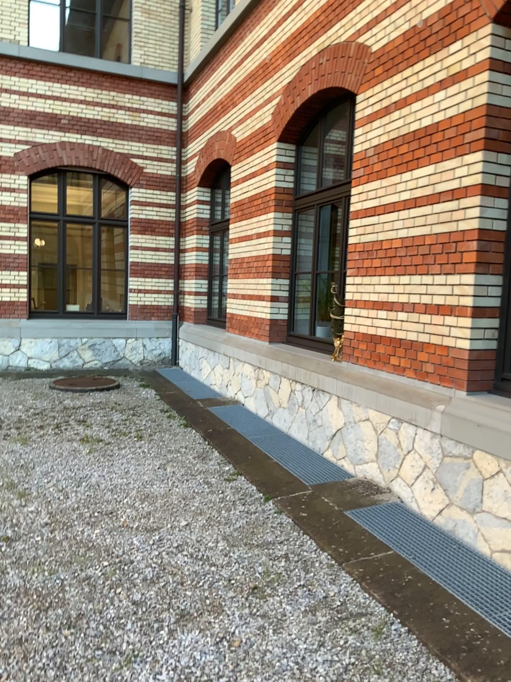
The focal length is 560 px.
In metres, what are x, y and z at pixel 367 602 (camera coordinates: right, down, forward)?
(0.58, 1.37, 2.87)

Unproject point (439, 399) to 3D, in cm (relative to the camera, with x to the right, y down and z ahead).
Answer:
(127, 45, 387)

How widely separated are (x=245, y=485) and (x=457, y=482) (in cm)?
164

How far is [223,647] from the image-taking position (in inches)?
98.3

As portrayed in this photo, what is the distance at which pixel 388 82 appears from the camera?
14.5 feet

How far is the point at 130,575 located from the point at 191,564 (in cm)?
35

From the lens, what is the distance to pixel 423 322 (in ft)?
13.3

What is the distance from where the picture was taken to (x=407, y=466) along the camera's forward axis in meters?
4.11

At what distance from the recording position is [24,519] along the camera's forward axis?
12.2 ft

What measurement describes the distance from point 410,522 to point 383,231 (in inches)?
87.7

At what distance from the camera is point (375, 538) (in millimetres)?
3531

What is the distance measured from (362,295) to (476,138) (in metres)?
1.67

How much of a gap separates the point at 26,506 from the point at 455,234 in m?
3.48

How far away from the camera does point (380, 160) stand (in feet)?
15.0

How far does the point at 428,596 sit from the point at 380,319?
2262 millimetres

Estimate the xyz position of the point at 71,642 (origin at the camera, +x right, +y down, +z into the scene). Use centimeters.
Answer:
(-81, 137, 250)

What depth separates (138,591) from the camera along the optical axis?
9.56 ft

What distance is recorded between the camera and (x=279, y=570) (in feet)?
10.4

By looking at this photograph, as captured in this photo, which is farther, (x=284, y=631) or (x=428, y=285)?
(x=428, y=285)
